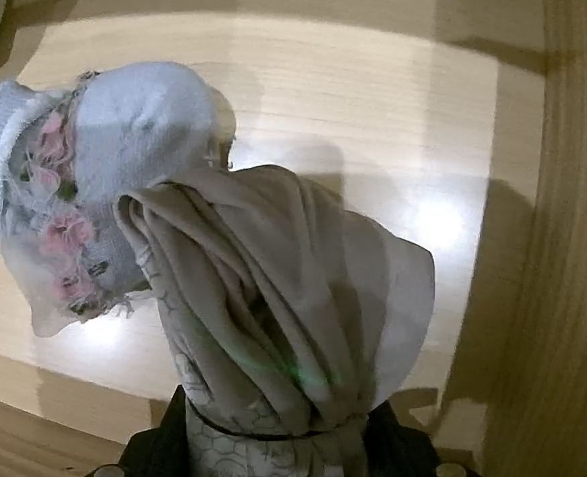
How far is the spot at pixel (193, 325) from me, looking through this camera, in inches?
~3.0 inches
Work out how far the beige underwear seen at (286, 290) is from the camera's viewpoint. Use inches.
~3.0 inches
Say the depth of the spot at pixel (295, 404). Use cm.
~7.9 centimeters
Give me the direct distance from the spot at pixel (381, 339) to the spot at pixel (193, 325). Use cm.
~3.9 centimeters
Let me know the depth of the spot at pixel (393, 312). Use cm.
~8.6 centimeters
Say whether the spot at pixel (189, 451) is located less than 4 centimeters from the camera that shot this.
no
